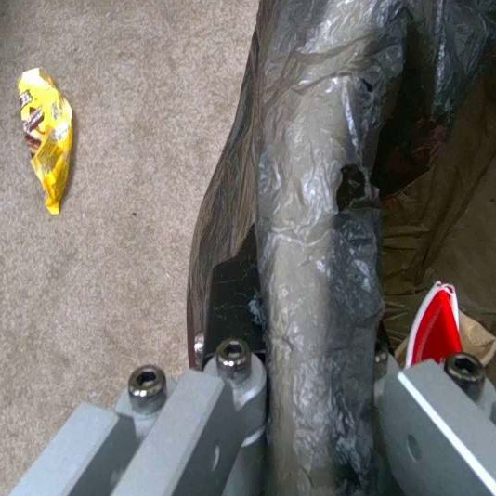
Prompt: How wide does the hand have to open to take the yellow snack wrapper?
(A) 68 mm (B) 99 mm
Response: (A) 68 mm

